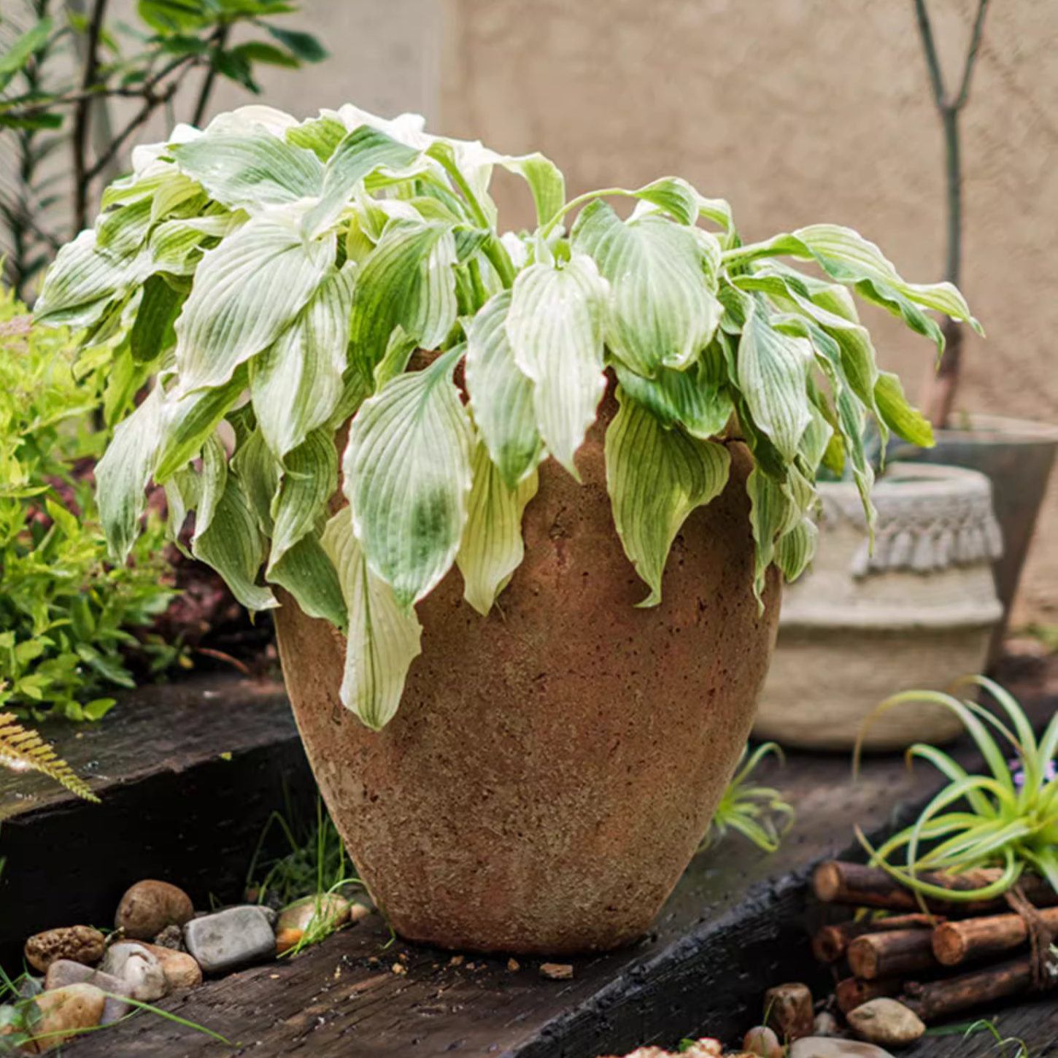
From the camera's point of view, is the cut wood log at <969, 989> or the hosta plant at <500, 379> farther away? The cut wood log.
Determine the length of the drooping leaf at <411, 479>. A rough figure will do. 0.13 metres.
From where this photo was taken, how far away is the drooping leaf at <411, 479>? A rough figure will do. 1.05 metres.
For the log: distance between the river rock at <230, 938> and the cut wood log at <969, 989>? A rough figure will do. 0.53 metres.
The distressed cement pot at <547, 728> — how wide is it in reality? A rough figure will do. 0.29 metres.
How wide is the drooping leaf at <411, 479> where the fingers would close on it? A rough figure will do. 0.07 metres.
